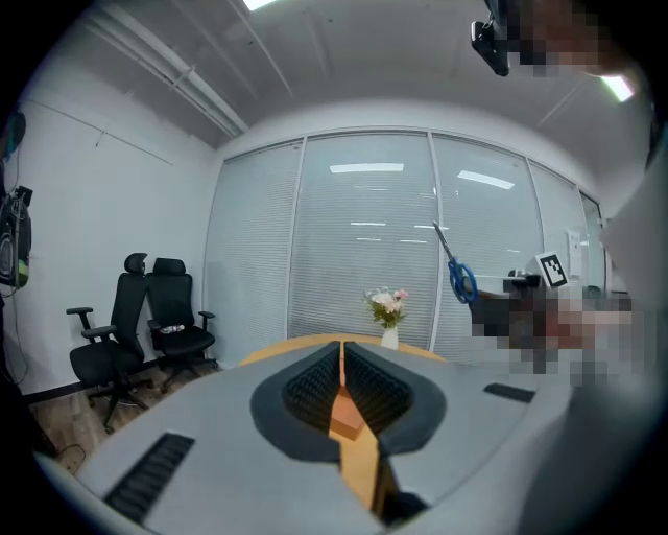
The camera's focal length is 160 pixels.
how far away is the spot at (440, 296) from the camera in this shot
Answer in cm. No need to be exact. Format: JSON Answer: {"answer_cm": 96}
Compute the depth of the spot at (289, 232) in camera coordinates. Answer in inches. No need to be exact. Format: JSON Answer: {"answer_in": 48}
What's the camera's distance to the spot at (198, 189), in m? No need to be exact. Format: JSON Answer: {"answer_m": 1.39}
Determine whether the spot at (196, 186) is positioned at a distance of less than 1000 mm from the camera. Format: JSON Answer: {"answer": false}
